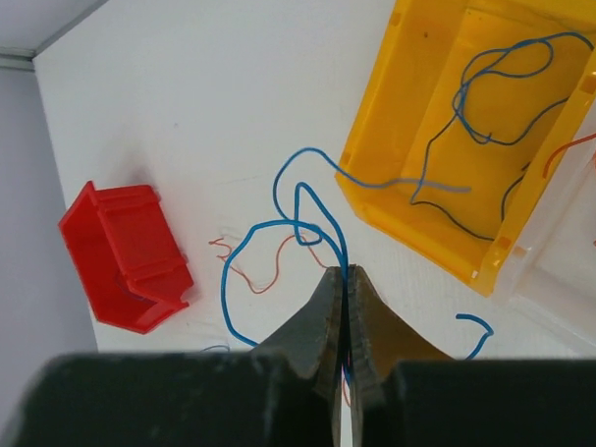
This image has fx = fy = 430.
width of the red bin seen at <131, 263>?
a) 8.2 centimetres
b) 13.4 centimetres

b) 13.4 centimetres

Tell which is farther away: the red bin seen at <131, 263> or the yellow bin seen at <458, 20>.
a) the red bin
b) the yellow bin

a) the red bin

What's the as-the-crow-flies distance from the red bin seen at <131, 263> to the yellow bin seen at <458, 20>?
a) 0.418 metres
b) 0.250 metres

a) 0.418 metres

